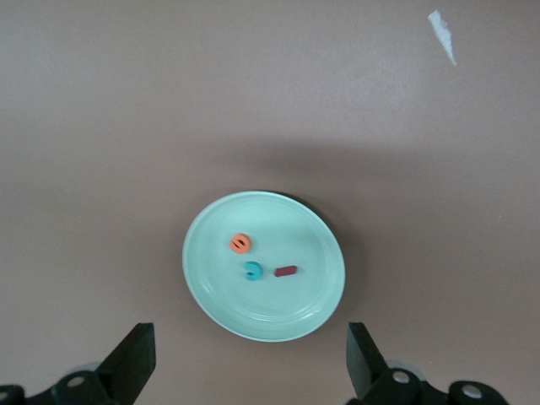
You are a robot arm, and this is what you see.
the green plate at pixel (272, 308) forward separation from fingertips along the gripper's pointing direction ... 25.3 cm.
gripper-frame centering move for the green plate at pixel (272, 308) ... 1.0 cm right, 9.3 cm down.
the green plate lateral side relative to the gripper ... Right.
